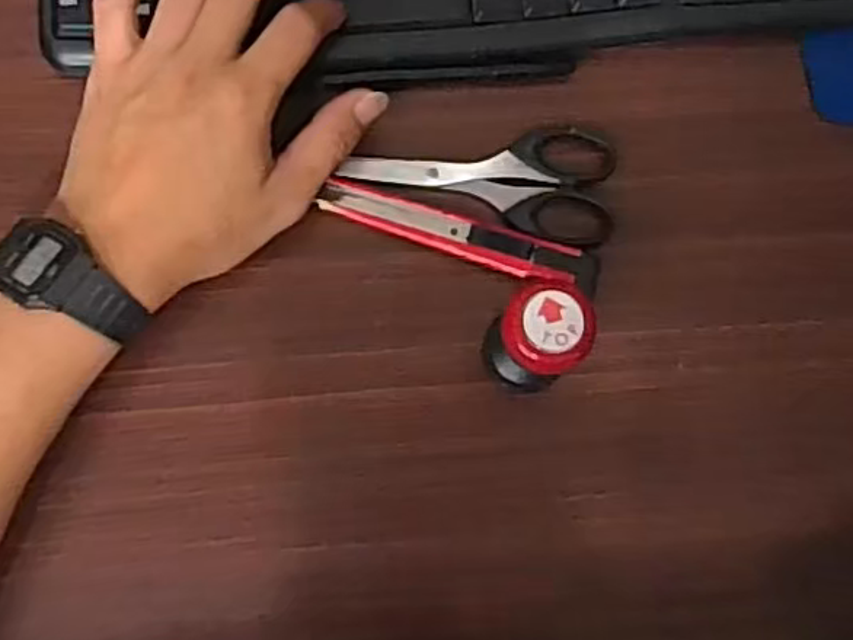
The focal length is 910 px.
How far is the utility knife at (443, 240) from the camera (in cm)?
41.2
